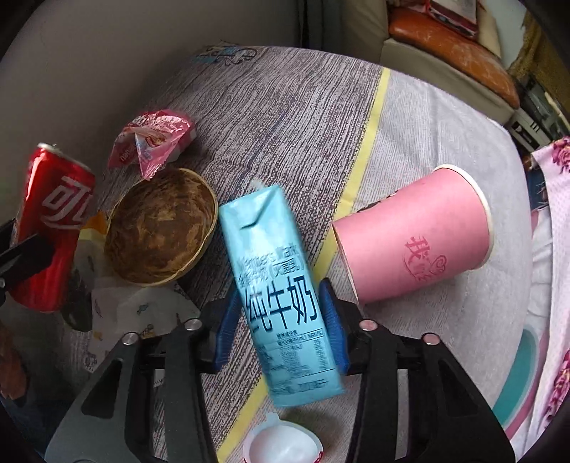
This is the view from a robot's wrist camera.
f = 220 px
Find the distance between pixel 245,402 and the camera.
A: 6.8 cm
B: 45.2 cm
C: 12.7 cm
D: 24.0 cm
C
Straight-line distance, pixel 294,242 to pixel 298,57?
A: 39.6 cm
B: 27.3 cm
B
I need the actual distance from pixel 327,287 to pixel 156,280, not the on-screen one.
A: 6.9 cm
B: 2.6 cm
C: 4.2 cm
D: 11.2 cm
D
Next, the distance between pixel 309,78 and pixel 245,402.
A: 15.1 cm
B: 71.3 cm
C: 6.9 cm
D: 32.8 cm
D
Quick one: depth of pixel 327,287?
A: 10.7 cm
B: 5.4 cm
A
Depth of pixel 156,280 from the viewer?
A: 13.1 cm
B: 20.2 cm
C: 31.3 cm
A
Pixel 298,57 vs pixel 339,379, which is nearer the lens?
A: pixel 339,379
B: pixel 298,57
A
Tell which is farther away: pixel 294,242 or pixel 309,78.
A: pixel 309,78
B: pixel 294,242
A
